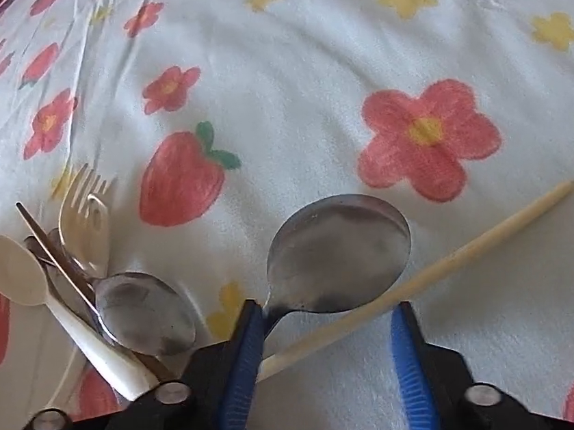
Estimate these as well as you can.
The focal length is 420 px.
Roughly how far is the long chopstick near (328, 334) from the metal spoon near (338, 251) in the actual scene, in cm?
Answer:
Roughly 3 cm.
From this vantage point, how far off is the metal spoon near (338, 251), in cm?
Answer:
14 cm.
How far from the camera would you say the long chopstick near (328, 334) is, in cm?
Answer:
13 cm or so.
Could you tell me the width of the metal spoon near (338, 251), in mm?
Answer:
49 mm, roughly.
